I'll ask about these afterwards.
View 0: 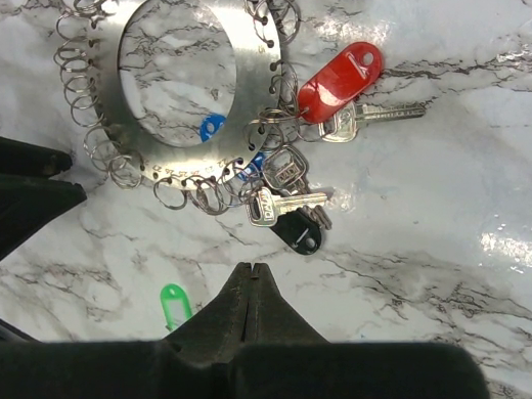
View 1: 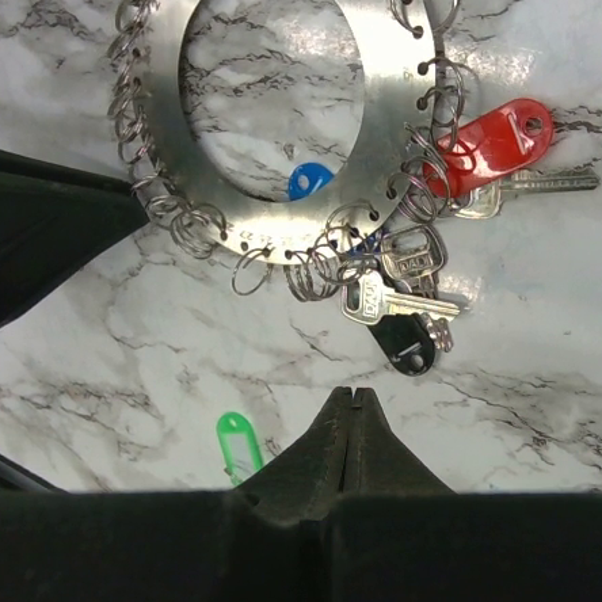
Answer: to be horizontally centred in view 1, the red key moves left.
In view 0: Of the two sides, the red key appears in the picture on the right.
